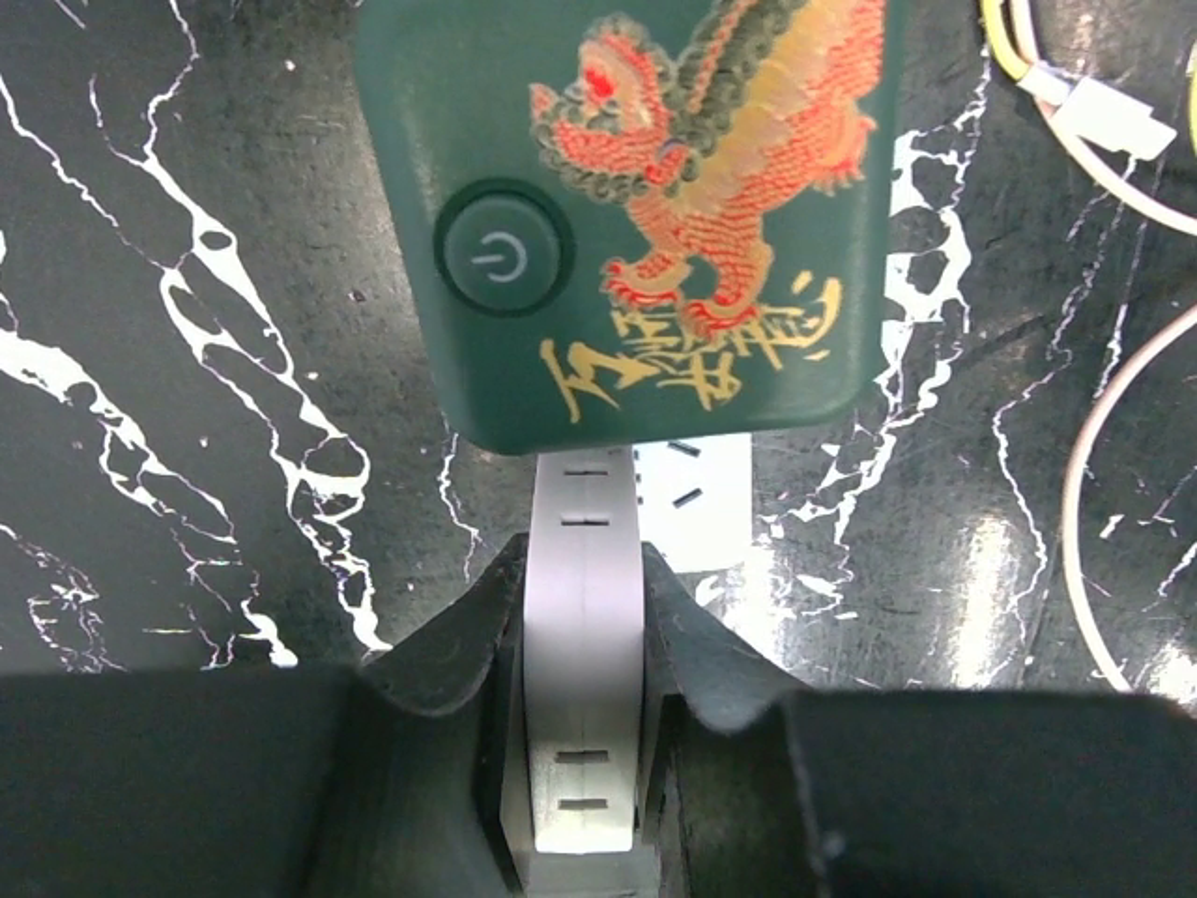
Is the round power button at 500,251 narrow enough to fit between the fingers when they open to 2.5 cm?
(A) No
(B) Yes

B

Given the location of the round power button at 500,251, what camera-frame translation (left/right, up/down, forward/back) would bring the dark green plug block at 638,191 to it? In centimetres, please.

Left: 1.5 cm, down: 0.6 cm, forward: 0.1 cm.

